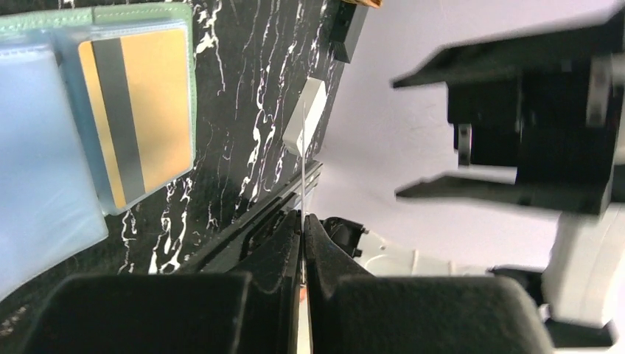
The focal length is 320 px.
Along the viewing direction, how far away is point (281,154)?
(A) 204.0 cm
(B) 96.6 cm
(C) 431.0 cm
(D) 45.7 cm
D
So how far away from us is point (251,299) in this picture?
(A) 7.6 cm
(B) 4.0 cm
B
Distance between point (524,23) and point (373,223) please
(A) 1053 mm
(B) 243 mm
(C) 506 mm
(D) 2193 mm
C
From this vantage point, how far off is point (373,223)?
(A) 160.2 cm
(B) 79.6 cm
B
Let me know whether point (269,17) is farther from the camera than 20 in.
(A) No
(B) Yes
A
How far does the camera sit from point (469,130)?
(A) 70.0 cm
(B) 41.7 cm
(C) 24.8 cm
C
